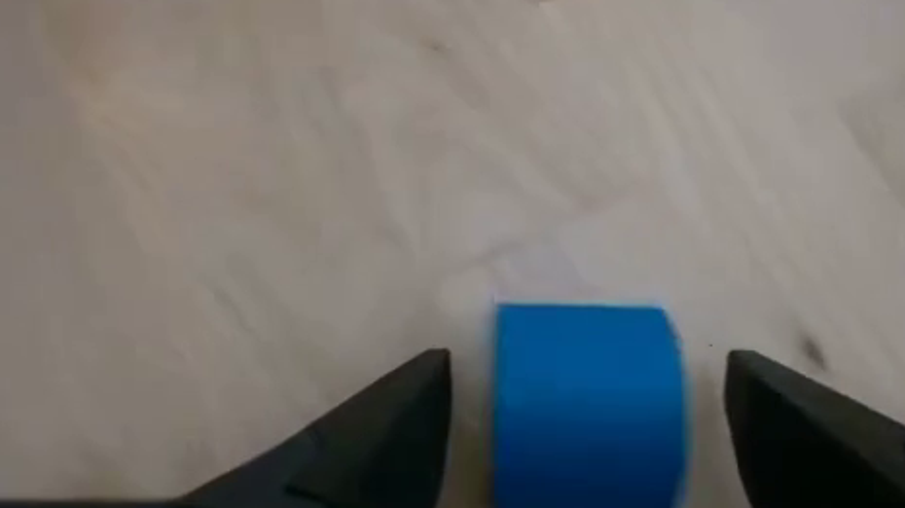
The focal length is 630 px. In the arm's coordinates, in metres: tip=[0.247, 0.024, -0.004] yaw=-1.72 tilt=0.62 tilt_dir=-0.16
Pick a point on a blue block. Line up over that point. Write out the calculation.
Blue block: pixel (584, 405)
Where the gripper would land: (589, 371)
Gap right in the picture ≈ -0.002 m
Gap up in the picture ≈ -0.006 m
Picture right, in the arm's axes = (cos(yaw), sin(yaw)) = (cos(-1.72), sin(-1.72)) = (-0.149, -0.989)
Picture up, in the arm's axes = (-sin(yaw), cos(yaw)) = (0.989, -0.149)
Move = gap right × picture right + gap up × picture up = -0.002 × (-0.149, -0.989) + (-0.006) × (0.989, -0.149) = (-0.006, 0.003) m
Goal = tip + move = (0.247, 0.024) + (-0.006, 0.003) = (0.241, 0.027) m
Distance to move = √((-0.006)² + 0.003²) = 0.007 m
Lined up before the move (within 0.02 m)? 0.007 < 0.02, so yes
